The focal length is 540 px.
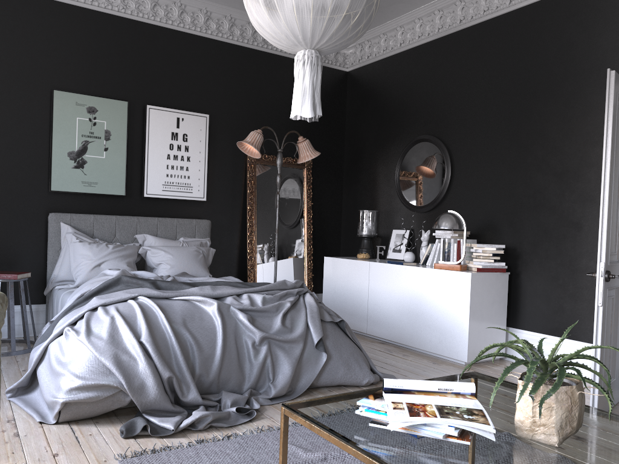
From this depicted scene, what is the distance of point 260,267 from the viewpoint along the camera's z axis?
22.6ft

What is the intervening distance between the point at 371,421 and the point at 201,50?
5777 mm

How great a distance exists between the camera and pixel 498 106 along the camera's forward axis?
554cm

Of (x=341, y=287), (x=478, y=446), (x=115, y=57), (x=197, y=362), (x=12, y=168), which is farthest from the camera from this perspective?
(x=341, y=287)

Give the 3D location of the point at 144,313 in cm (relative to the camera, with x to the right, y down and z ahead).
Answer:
(-112, 48, 365)

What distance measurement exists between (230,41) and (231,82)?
0.49 meters

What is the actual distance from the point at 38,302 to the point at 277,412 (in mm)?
3400

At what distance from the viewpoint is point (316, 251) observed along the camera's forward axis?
7.55 metres

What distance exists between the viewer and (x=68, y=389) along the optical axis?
3205 millimetres

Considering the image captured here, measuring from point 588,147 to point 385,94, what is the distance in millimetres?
2937

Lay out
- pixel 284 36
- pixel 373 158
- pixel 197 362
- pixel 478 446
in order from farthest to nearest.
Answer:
pixel 373 158
pixel 197 362
pixel 284 36
pixel 478 446

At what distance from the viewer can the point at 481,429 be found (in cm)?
164

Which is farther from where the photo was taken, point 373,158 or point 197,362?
point 373,158

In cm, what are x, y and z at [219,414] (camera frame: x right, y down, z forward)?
(-55, 105, 326)

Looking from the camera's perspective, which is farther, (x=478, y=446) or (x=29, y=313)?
(x=29, y=313)

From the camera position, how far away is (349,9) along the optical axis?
9.22 ft

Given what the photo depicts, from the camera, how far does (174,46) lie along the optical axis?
632 centimetres

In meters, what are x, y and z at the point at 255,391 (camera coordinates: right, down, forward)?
(-0.38, 1.05, 3.78)

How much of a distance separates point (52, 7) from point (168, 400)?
14.8 ft

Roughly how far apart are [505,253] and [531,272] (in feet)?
1.16

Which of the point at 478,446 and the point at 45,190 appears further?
the point at 45,190

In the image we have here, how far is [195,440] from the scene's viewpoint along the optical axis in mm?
3027

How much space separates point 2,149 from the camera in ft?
17.8
